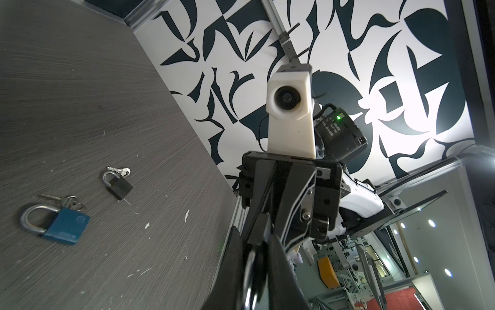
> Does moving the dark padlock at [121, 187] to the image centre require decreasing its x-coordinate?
No
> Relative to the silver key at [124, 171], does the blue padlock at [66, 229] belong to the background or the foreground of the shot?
The foreground
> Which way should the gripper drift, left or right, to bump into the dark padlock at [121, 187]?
Left
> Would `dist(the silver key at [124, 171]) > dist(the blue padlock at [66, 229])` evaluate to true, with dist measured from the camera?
Yes
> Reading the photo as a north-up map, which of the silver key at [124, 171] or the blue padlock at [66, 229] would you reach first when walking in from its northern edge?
The silver key
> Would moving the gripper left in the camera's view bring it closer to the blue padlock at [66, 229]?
Yes
